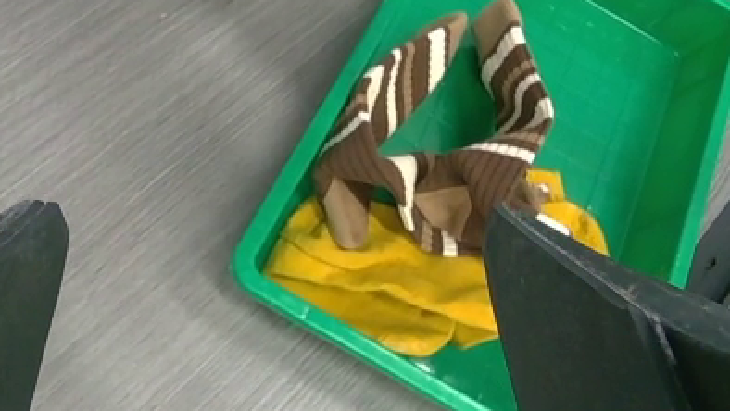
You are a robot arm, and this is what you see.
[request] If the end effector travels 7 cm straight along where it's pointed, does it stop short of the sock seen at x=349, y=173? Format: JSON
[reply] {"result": true}
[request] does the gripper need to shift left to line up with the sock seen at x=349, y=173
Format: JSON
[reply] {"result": false}
